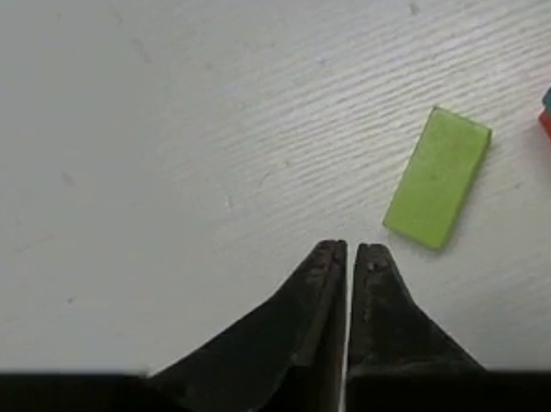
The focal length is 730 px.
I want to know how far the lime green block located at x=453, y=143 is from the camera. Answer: 276 millimeters
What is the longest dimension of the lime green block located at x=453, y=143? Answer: 49 millimeters
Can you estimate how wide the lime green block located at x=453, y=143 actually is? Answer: 25 millimeters
